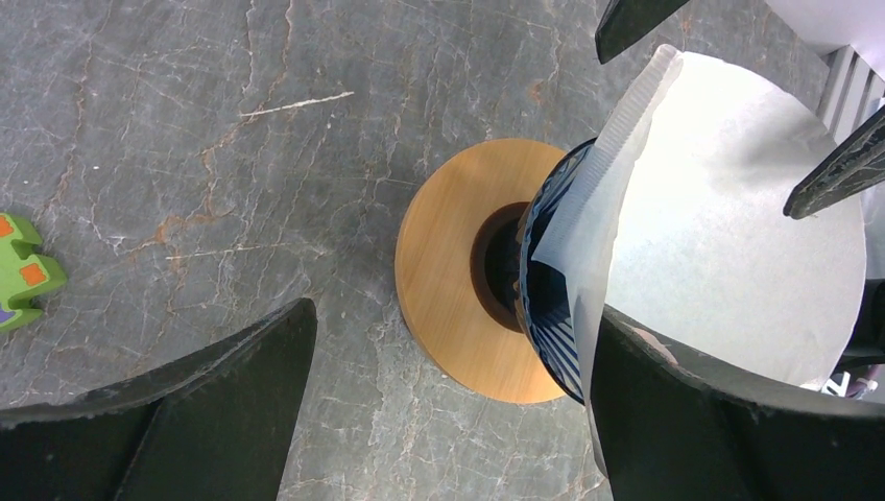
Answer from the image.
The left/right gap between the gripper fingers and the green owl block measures 18.6 cm to the left.
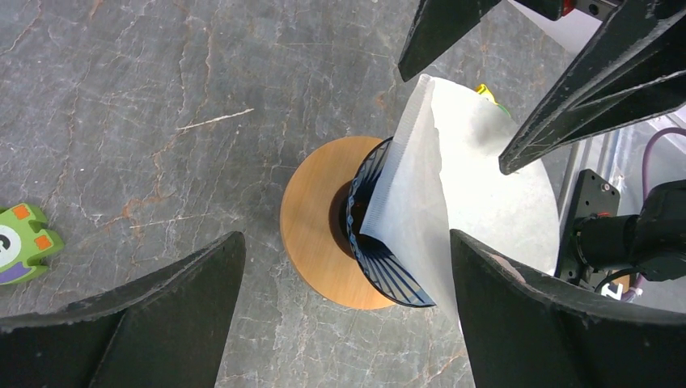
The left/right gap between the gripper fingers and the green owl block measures 21.3 cm to the left.
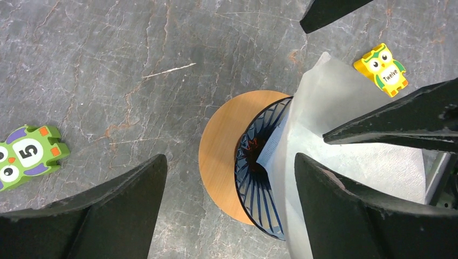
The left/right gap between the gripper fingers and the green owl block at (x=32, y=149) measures 20.9 cm to the left.
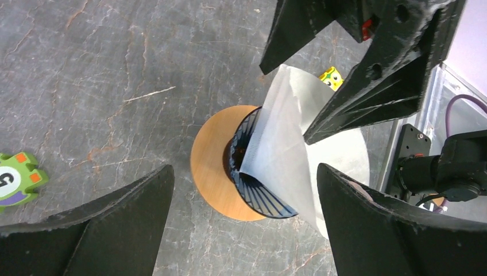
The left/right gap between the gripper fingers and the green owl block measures 22.9 cm to the left.
